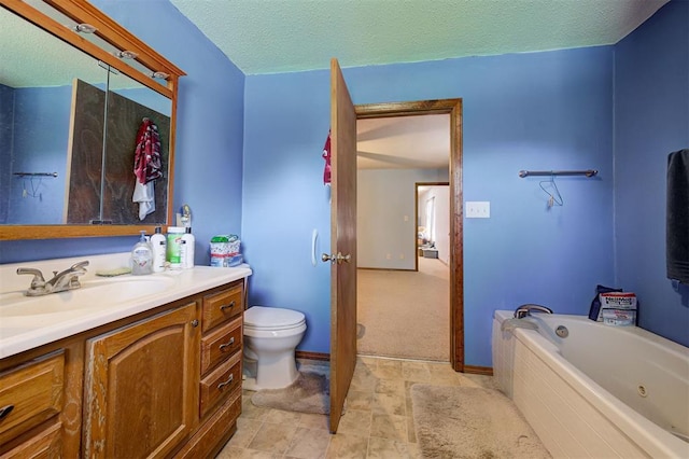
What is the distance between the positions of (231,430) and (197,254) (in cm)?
103

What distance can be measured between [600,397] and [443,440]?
0.71 m

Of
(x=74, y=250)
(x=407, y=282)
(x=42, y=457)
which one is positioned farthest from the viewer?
(x=407, y=282)

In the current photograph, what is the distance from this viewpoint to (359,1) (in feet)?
4.72

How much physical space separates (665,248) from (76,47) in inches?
115

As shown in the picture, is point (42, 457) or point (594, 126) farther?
point (594, 126)

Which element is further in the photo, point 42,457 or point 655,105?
point 655,105

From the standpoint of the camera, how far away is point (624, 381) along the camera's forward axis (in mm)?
1430

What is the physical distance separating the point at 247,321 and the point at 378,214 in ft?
15.1

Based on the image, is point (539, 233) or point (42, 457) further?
point (539, 233)

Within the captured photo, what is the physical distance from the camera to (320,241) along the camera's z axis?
2092 mm

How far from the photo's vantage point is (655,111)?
1.47m

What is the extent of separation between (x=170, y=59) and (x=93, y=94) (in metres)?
0.57

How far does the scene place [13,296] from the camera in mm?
837

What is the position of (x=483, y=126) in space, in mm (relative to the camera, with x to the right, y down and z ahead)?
(1030, -760, 1897)

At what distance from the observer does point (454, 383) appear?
176 cm

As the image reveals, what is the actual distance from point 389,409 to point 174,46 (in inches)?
97.8

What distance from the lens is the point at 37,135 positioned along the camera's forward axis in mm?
939

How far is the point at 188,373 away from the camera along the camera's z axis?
101 centimetres

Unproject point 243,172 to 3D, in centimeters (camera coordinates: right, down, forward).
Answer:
(-85, -48, 218)

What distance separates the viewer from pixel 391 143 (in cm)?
400

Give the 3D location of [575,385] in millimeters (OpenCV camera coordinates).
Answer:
(958, 645, 1065)

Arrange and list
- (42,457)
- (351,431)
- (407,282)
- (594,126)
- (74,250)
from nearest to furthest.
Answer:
(42,457) → (74,250) → (351,431) → (594,126) → (407,282)
